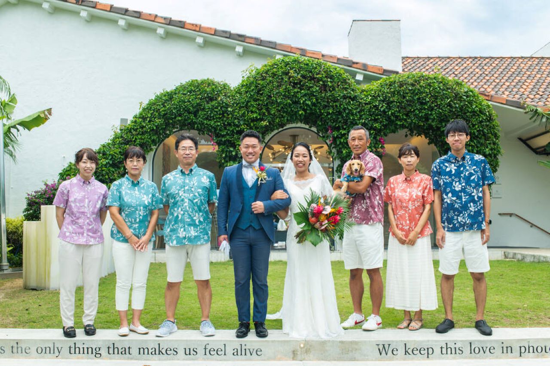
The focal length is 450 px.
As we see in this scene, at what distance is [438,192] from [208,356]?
10.2 ft

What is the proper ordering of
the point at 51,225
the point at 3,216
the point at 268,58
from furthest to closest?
the point at 268,58 > the point at 3,216 > the point at 51,225

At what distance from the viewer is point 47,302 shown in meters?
6.94

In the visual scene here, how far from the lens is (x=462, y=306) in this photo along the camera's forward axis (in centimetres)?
642

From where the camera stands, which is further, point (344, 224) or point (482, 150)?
point (482, 150)

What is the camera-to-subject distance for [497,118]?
1348 centimetres

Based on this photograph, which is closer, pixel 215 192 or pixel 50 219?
pixel 215 192

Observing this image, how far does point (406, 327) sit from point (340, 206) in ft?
5.30

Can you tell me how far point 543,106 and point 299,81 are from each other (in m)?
7.06

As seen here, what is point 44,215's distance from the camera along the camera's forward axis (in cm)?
806

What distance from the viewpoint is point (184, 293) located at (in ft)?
24.2

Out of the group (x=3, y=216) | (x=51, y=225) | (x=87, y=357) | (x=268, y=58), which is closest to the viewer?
(x=87, y=357)

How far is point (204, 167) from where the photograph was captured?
42.7ft

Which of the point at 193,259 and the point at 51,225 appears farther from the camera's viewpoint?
the point at 51,225

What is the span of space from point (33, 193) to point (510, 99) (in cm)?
1369

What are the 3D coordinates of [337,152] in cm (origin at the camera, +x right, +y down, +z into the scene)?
(166, -79, 1193)

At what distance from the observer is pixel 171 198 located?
5000 mm

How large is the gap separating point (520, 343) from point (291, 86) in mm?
8311

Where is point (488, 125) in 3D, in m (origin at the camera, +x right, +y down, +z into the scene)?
(5.55, -1.48, 11.74)

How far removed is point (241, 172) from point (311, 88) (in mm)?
7126

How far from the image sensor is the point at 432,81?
11688mm

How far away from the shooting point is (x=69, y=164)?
11656 mm

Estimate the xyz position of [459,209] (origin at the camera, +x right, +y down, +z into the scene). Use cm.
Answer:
(204, 30, 501)
